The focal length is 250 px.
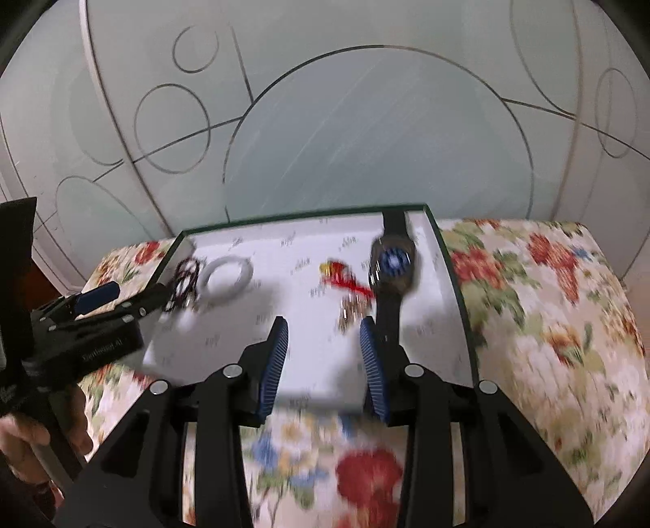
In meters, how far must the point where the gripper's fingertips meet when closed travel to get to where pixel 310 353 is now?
0.08

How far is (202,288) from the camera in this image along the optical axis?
27.2 cm

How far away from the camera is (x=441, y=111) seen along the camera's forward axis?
0.23m

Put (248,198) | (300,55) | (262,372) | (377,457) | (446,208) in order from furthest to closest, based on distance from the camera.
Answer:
(248,198)
(446,208)
(300,55)
(377,457)
(262,372)

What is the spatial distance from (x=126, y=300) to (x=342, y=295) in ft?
0.61

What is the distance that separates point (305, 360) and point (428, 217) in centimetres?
18.9

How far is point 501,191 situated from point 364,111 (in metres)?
0.23

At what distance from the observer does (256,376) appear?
77 millimetres

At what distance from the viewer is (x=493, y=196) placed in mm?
298

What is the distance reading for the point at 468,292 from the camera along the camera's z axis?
0.700 feet

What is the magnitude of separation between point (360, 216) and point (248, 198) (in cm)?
17.9

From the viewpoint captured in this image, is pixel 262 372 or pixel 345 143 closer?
pixel 262 372

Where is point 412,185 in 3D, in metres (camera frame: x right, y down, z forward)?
(0.118, -0.103, 0.310)

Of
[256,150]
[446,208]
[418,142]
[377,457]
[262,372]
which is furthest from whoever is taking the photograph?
[446,208]

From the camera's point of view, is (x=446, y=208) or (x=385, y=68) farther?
(x=446, y=208)

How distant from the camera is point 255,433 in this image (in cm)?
15.6

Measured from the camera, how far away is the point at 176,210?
38.6 centimetres

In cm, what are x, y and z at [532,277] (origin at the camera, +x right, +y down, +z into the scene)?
(22.9, 1.7, 20.5)

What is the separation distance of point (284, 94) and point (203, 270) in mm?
239

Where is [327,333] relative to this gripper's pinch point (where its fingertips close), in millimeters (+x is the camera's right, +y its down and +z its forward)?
(2, 25, 82)

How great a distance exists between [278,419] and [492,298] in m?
0.22

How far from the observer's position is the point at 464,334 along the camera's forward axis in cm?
15.9

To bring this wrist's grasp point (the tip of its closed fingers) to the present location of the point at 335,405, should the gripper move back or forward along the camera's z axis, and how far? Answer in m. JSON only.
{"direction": "forward", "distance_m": 0.037}

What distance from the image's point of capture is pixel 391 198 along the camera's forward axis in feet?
1.08

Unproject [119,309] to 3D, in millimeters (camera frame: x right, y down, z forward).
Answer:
(-132, 30, 118)

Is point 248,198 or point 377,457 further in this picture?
point 248,198

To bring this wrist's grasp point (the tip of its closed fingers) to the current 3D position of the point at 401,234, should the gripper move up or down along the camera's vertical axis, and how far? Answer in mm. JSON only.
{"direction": "up", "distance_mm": 62}
